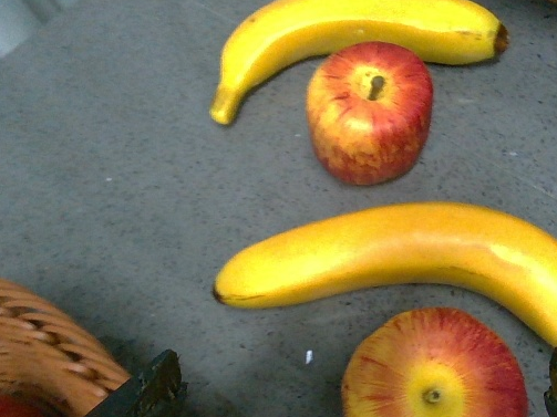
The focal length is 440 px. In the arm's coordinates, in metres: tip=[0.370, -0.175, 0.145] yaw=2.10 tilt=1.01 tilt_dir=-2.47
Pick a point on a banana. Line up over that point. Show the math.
Banana: pixel (485, 250)
Spot straight below the gripper: (375, 399)
Error right in the image ≈ 0.052 m
Error up in the image ≈ 0.068 m
Image right, in the arm's axes = (cos(yaw), sin(yaw)) = (cos(2.10), sin(2.10)) = (-0.505, 0.863)
Image up, in the arm's axes = (-sin(yaw), cos(yaw)) = (-0.863, -0.505)
Move = error right · image right + error up · image up = 0.052 · (-0.505, 0.863) + 0.068 · (-0.863, -0.505) = (-0.085, 0.011) m
Target = tip + move = (0.370, -0.175) + (-0.085, 0.011) = (0.285, -0.164) m
Length of the move = √((-0.085)² + 0.011²) = 0.086 m
Lined up to begin with (within 0.02 m)? 0.086 ≥ 0.02, so no
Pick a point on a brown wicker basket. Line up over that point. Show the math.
Brown wicker basket: pixel (24, 348)
Spot straight below the gripper: (375, 399)
Error right in the image ≈ -0.158 m
Error up in the image ≈ 0.027 m
Image right, in the arm's axes = (cos(yaw), sin(yaw)) = (cos(2.10), sin(2.10)) = (-0.505, 0.863)
Image up, in the arm's axes = (-sin(yaw), cos(yaw)) = (-0.863, -0.505)
Move = error right · image right + error up · image up = -0.158 · (-0.505, 0.863) + 0.027 · (-0.863, -0.505) = (0.056, -0.150) m
Target = tip + move = (0.370, -0.175) + (0.056, -0.150) = (0.426, -0.325) m
Length of the move = √(0.056² + (-0.150)²) = 0.160 m
Lined up to begin with (within 0.02 m)? 0.160 ≥ 0.02, so no
